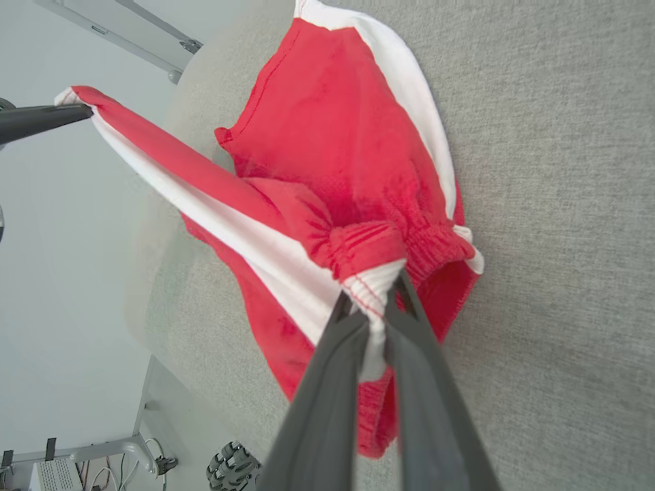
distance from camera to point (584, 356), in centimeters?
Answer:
Around 11.7 cm.
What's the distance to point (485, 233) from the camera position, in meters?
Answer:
Around 0.150 m.
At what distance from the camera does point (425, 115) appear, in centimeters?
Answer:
Around 17.8 cm.
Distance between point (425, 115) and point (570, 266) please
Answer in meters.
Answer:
Around 0.105 m.
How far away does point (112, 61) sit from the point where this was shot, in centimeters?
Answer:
Around 105.6 cm.
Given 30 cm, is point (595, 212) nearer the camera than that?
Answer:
Yes.
